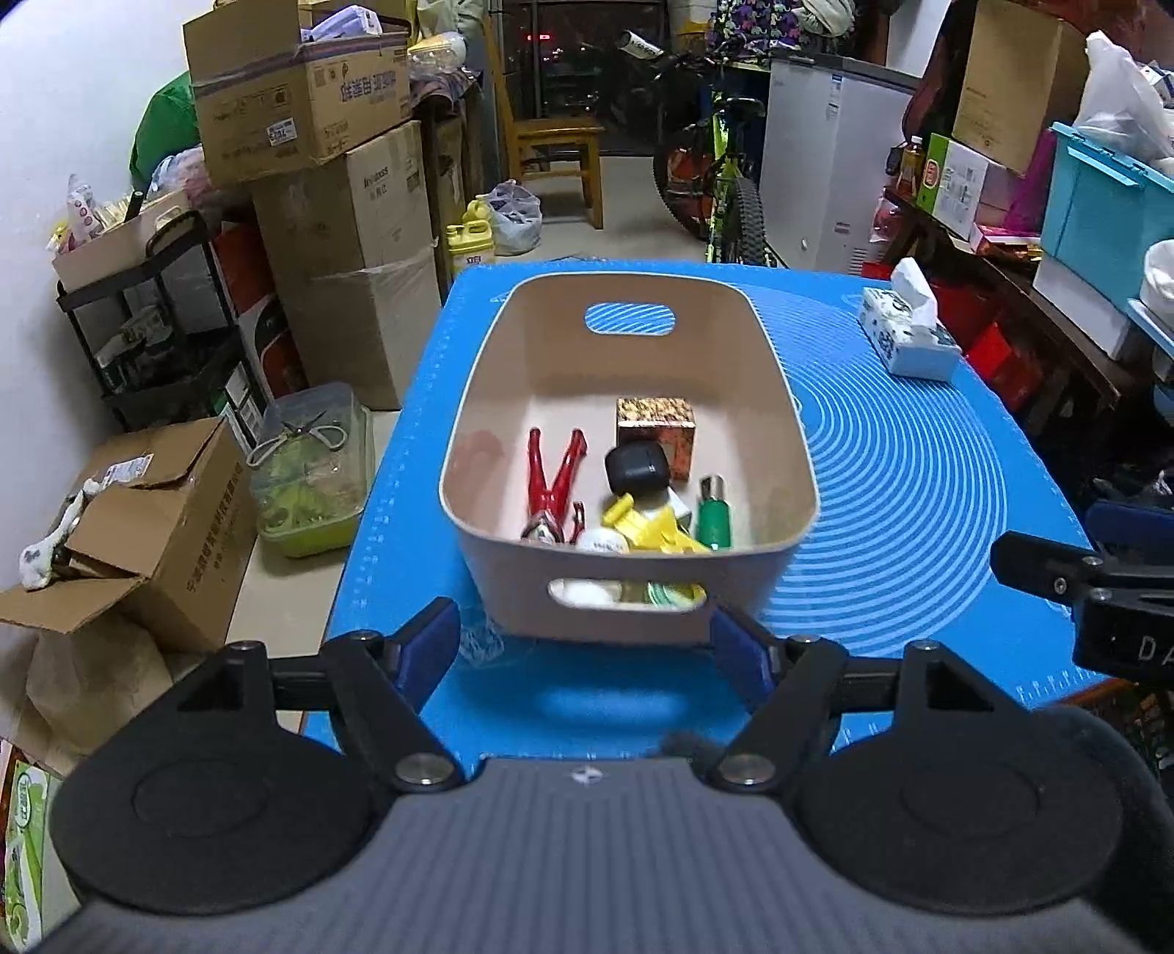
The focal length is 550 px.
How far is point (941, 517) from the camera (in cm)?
39.5
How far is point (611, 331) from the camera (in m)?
0.522
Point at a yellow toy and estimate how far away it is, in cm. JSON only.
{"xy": [658, 531], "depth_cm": 33.8}
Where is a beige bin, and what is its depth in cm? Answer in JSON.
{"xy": [548, 372], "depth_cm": 49.2}
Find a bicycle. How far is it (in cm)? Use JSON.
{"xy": [682, 164], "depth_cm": 173.2}
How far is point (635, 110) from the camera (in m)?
2.694
